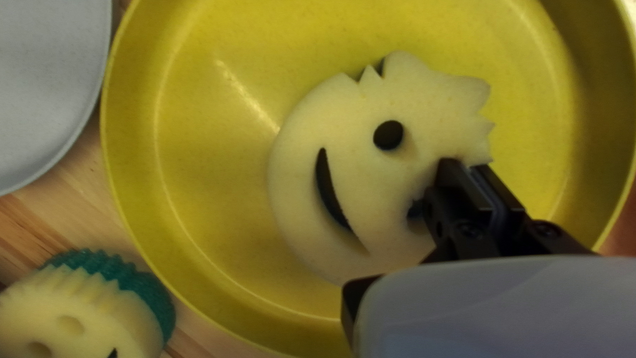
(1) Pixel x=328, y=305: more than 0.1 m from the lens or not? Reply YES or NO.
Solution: YES
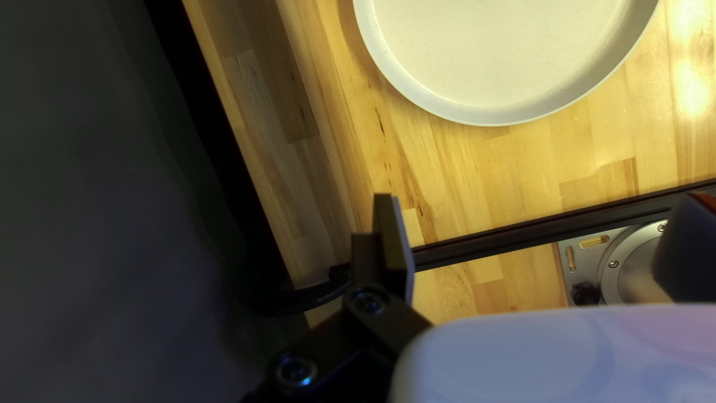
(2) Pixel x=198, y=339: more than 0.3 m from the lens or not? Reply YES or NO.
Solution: YES
